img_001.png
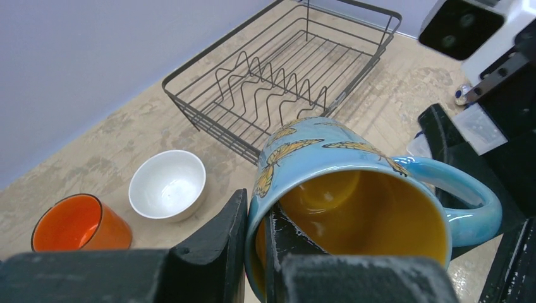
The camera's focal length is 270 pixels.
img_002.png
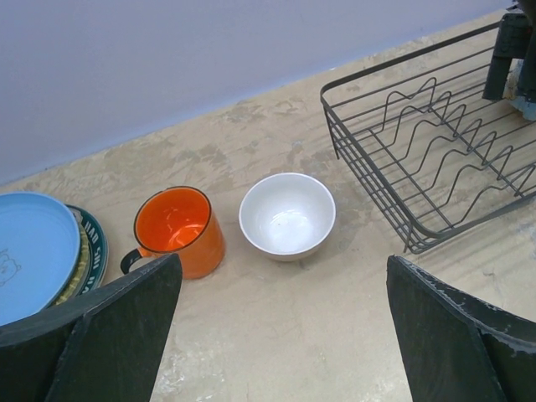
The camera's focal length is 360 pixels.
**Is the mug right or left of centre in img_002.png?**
left

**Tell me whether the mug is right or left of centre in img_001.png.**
right

